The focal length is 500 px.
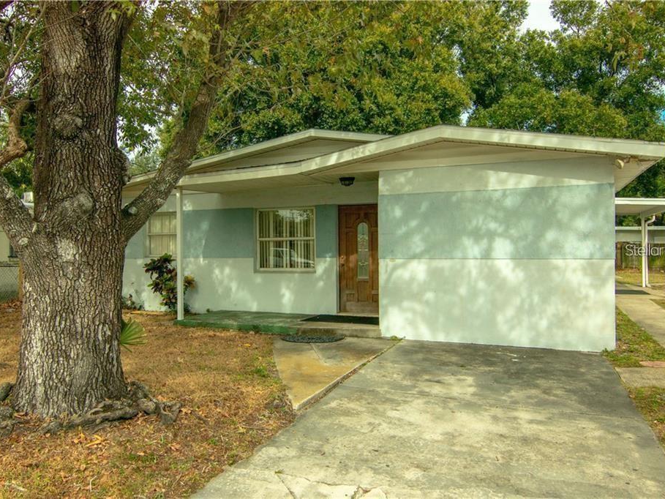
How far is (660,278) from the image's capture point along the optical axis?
74.1 feet

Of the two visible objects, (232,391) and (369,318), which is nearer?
(232,391)

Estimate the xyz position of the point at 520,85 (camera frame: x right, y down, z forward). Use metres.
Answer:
(8.29, -7.25, 22.44)

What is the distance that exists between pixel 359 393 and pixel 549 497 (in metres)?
2.37

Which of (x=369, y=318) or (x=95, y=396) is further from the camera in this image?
(x=369, y=318)

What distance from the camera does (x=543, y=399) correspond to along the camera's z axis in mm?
5087

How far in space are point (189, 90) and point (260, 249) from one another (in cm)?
406

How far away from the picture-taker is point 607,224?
6.88 metres

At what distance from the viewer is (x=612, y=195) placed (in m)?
6.88

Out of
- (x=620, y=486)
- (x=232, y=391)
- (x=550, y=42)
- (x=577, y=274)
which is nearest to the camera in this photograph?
(x=620, y=486)

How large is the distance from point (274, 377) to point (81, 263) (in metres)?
2.63

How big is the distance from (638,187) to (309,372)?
23280 mm

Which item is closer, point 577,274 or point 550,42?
point 577,274

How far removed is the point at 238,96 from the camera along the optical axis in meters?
17.3

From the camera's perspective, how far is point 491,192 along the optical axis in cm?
755

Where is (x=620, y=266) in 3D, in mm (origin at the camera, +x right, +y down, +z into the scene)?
(16798, 1007, 29866)

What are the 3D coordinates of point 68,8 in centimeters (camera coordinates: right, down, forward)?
(-214, -196, 403)

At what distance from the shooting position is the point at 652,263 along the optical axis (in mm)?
28484

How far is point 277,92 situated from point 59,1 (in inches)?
102

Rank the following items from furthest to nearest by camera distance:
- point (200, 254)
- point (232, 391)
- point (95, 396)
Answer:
point (200, 254)
point (232, 391)
point (95, 396)

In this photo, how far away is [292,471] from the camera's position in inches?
137

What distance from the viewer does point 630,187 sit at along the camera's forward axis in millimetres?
24344

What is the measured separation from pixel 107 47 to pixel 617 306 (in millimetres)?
12833
